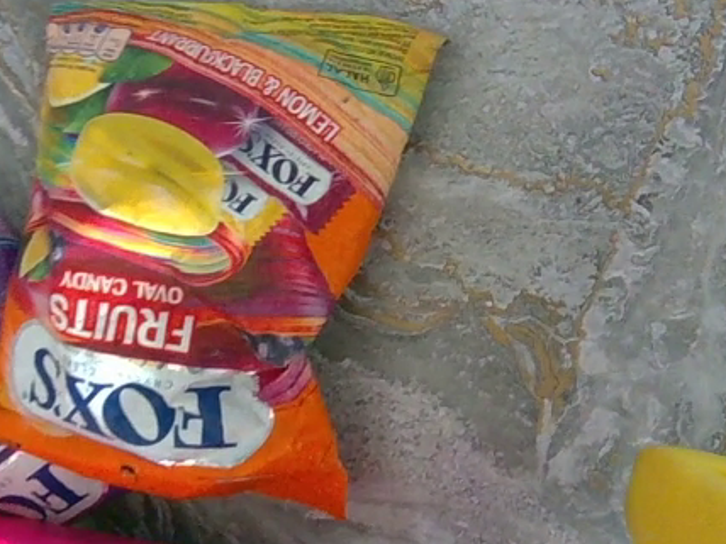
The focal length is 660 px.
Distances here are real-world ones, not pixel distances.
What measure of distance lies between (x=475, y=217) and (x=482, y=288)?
20 mm

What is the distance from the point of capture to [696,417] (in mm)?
176

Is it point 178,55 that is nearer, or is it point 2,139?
point 178,55

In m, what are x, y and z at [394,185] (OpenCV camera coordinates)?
(0.009, -0.025, 0.191)

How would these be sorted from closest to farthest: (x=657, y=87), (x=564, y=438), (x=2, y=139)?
(x=657, y=87), (x=564, y=438), (x=2, y=139)

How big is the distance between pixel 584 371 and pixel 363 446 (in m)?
0.070

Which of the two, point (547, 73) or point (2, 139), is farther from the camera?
point (2, 139)

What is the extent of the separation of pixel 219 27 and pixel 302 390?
0.105 m

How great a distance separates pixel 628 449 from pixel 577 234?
58 millimetres

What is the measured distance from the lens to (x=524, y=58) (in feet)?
0.564

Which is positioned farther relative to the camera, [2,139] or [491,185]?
[2,139]

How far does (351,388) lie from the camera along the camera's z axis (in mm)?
209

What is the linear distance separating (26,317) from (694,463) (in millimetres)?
190

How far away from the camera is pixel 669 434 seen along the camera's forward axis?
17.9 cm

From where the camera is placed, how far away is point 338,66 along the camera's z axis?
0.557ft

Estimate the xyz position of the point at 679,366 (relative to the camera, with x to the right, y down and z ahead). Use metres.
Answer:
(0.078, 0.023, 0.175)

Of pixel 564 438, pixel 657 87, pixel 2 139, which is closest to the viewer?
pixel 657 87

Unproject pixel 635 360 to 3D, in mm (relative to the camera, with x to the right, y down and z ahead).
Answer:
(69, 22, 178)

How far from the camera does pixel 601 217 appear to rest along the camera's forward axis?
0.174 meters

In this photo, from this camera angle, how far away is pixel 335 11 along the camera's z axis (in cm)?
18.7

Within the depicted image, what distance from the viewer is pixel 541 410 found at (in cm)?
18.9

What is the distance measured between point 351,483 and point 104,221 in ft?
0.369

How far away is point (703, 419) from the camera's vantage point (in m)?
0.175
